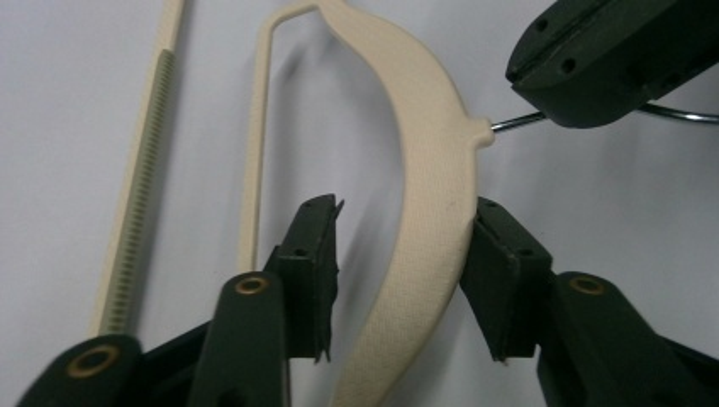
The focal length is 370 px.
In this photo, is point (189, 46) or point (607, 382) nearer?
point (607, 382)

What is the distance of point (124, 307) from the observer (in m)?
0.122

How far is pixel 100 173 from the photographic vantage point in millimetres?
146

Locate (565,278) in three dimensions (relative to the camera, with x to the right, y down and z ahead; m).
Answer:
(0.039, 0.014, 0.069)

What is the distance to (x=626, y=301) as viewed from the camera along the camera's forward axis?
0.063m

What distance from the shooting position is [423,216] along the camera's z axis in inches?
3.55

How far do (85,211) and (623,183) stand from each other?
0.645 ft

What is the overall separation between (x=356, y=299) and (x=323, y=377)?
2.5 centimetres

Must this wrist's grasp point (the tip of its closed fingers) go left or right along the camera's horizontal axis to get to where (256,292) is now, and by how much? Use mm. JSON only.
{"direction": "left", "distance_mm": 27}

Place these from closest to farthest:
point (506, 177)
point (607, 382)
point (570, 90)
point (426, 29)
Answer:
point (607, 382) → point (570, 90) → point (506, 177) → point (426, 29)

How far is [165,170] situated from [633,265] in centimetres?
16.8

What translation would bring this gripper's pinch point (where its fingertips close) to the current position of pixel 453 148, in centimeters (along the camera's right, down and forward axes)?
(1.5, -2.2, -1.8)

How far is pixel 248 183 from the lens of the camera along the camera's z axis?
138 mm

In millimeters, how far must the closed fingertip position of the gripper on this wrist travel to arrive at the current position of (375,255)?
15

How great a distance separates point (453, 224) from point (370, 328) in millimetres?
32

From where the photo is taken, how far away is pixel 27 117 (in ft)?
0.529

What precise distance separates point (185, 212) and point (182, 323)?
4.0cm

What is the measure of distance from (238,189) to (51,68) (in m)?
0.120

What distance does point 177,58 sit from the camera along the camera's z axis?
0.167 m

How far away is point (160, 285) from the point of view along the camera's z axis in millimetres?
126

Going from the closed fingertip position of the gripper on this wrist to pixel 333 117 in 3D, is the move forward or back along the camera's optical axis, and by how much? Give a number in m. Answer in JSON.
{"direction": "forward", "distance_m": 0.033}

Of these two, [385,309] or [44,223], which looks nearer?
[385,309]

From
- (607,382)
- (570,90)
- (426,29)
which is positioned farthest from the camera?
(426,29)

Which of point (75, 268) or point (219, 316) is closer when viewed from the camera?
point (219, 316)

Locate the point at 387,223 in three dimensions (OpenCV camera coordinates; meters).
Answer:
(0.010, 0.007, 0.128)

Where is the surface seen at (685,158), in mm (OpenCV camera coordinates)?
(113, -16, 127)

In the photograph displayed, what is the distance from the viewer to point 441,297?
8.8cm
